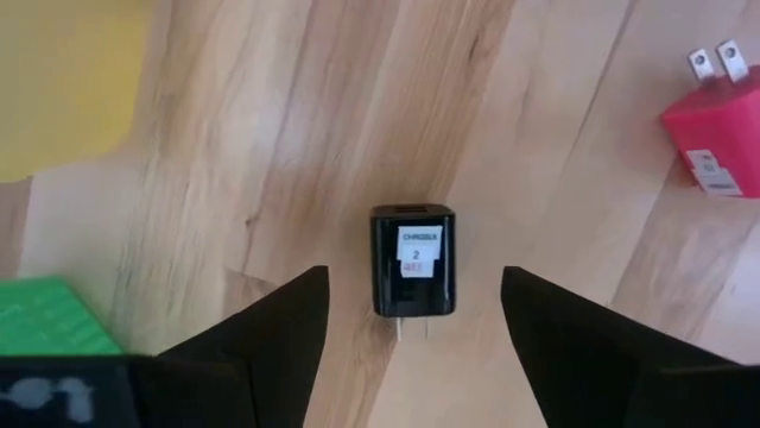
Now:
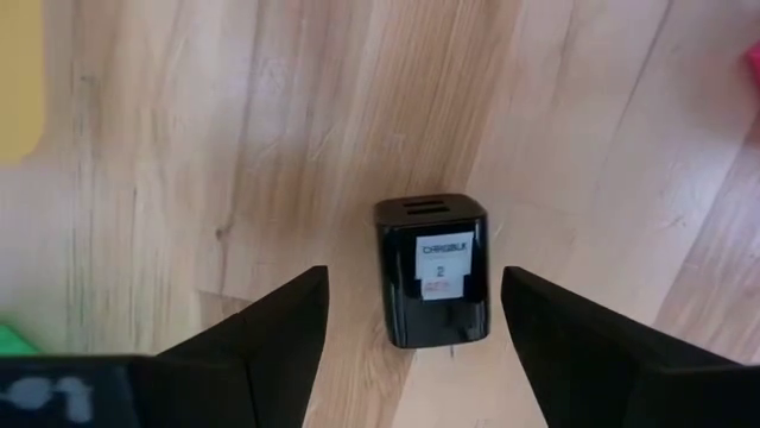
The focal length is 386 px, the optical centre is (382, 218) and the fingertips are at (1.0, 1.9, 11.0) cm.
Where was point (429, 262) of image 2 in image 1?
[407, 246]
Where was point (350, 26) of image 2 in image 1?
[365, 74]
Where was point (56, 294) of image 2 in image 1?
[111, 261]
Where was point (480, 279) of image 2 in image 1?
[447, 264]
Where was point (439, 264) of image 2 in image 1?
[415, 248]
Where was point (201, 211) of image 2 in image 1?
[236, 202]
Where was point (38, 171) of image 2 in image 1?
[116, 163]
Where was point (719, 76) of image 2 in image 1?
[641, 131]
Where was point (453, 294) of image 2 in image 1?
[424, 274]
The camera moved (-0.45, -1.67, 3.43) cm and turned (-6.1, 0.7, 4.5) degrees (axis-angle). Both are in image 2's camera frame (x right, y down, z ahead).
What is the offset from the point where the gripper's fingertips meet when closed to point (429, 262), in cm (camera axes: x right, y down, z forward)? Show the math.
In image 1: (407, 246)
Lens distortion: small
Corrected for the turn = (407, 246) rotated by (6.1, -0.7, -4.5) degrees = (403, 203)
Shift in y = 203 - 262 = -59 px
Pixels from centre = 203 - 218 = -15 px
Depth = (focal length × move down - pixels from centre × move ahead) / shift = (386 × (-1.67) - (-15) × 3.43) / (-59) = (-644.62 - (-51.45)) / (-59) = -593.17 / (-59) = 10.1 cm
Right of the camera = (x - centre x) × depth / focal length = (429 - 382) × 10.1 / 386 = 1.2 cm
Down from the camera = (y - centre y) × depth / focal length = (262 - 218) × 10.1 / 386 = 1.2 cm
Offset = (right, down, depth) - fingertips = (1.2, 1.2, 10.1) - (1.0, 1.9, 11.0) = (0.2, -0.7, -0.9) cm
Between the fingers? maybe
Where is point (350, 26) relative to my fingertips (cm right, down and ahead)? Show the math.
In image 1: (365, 74)
Lens distortion: small
Corrected for the turn = (365, 74) rotated by (6.1, -0.7, -4.5) degrees = (346, 27)
Shift in x = 346 - 350 = -4 px, too small to triangulate
Depth ≈ 11.7 cm
Right of the camera = (x - centre x) × depth / focal length = (350 - 382) × 11.7 / 386 = -1.0 cm
Down from the camera = (y - centre y) × depth / focal length = (26 - 218) × 11.7 / 386 = -5.8 cm
Offset = (right, down, depth) - fingertips = (-1.0, -5.8, 11.7) - (1.0, 1.9, 11.0) = (-2.0, -7.7, 0.7) cm
Between the fingers? no
